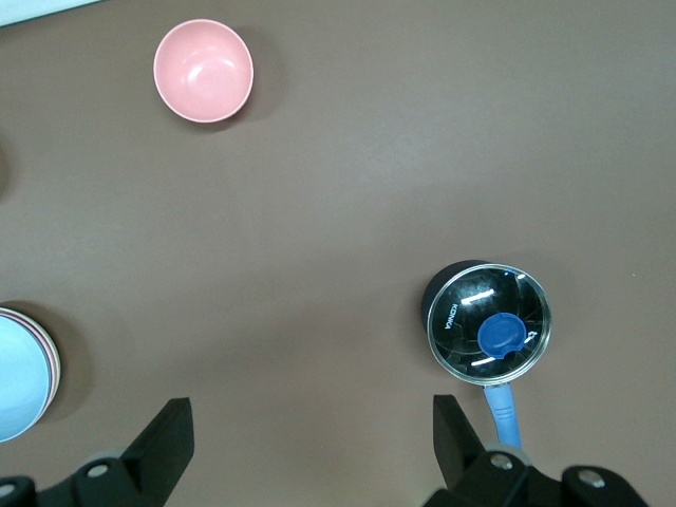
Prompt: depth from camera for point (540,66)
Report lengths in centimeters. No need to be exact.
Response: 60 cm

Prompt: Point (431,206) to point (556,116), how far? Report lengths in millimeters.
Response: 226 mm

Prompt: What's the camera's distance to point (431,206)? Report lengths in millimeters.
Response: 624 mm

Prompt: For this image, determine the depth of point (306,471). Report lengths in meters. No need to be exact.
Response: 0.68 m

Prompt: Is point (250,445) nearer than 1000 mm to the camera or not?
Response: Yes

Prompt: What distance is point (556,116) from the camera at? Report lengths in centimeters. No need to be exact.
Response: 60 cm

